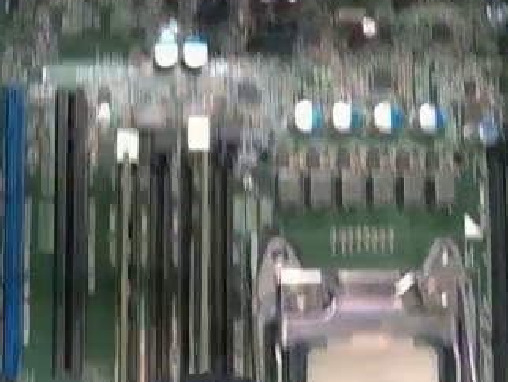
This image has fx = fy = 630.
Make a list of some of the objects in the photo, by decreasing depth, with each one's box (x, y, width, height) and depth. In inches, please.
- blue silver capacitor: [372, 101, 29, 33]; 8.1 in
- blue silver capacitor: [476, 114, 24, 33]; 8.1 in
- blue silver capacitor: [413, 103, 30, 33]; 8.1 in
- black ram slot: [178, 148, 37, 226]; 8.0 in
- black ram slot: [210, 142, 31, 232]; 7.9 in
- black expansion slot: [52, 90, 36, 286]; 7.9 in
- blue expansion slot: [2, 84, 25, 298]; 7.8 in

